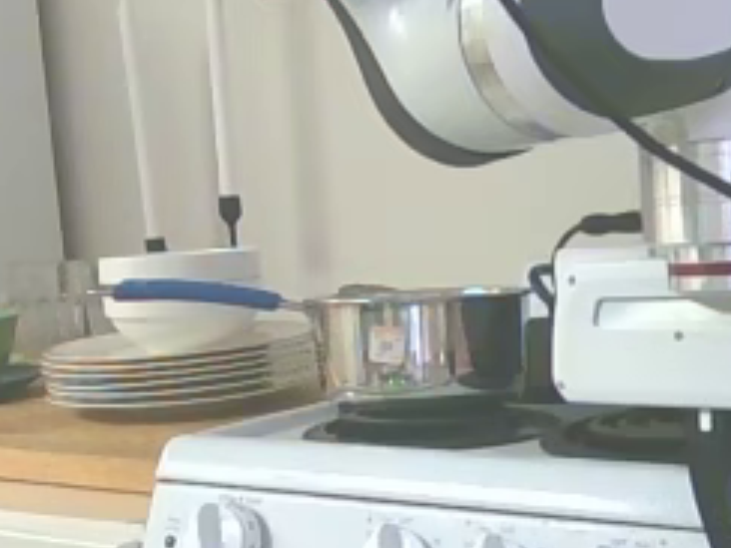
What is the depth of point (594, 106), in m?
0.47
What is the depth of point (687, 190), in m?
0.53
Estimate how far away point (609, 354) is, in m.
0.59
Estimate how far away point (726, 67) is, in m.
0.49
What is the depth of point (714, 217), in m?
0.53
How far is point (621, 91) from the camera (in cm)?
46.6
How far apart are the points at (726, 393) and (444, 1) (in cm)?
22.0
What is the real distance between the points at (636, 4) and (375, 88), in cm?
15.2
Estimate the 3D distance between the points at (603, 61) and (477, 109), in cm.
7.4
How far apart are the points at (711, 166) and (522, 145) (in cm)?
8.4
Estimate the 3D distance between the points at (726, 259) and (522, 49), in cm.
14.1
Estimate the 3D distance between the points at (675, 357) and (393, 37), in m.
0.20
